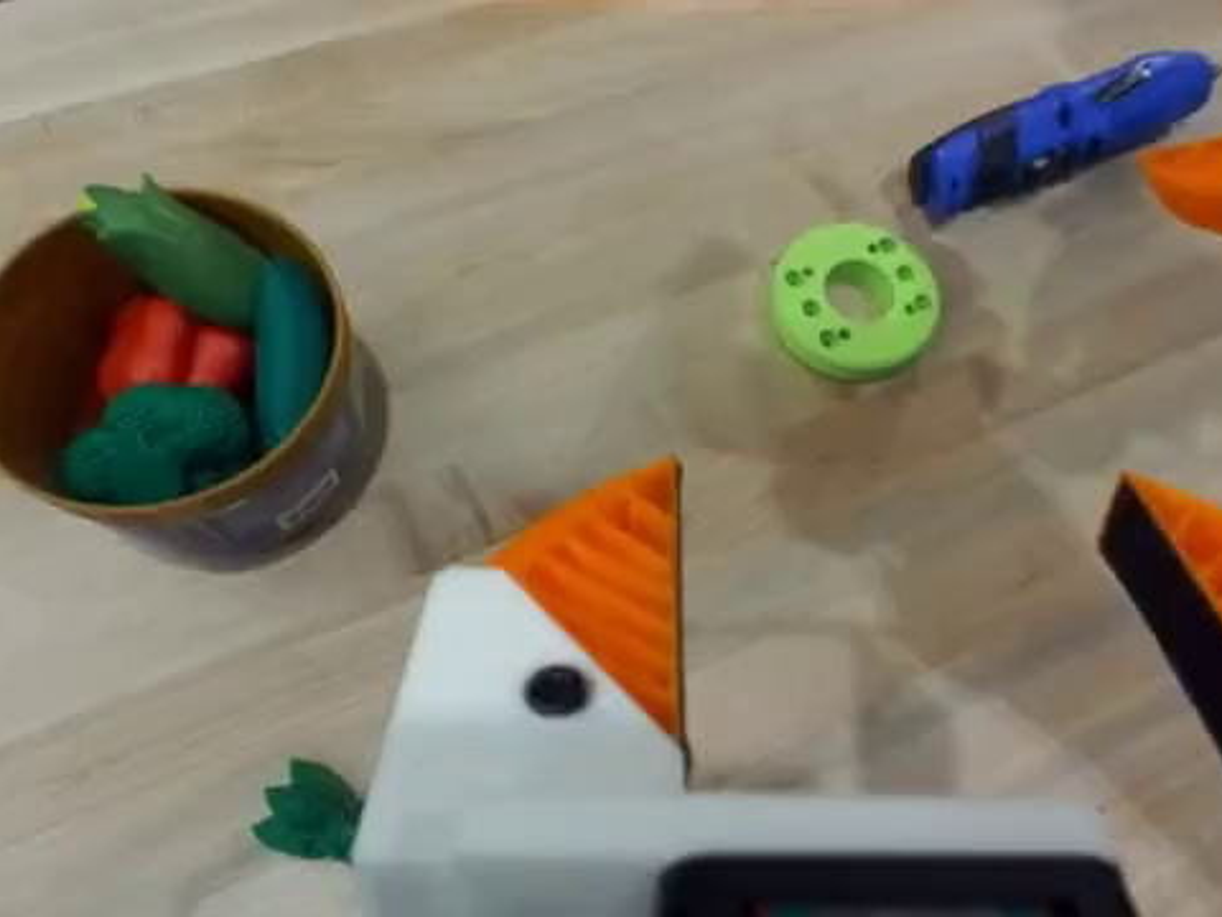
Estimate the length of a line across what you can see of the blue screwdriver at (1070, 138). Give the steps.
True span: about 4.9 cm
Opposite edges: (1049, 88), (1083, 168)
Span in pixels = sqrt((1083 - 1049)^2 + (168 - 88)^2) = 87 px
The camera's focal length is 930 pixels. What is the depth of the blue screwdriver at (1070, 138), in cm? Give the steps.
Distance = focal length * true span / span in pixels = 930 * 4.9 / 87 = 52.4 cm
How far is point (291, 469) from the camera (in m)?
0.355
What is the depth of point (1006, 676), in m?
0.439
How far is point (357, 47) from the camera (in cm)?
53.9
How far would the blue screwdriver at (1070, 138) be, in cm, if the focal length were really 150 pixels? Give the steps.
Distance = focal length * true span / span in pixels = 150 * 4.9 / 87 = 8.4 cm
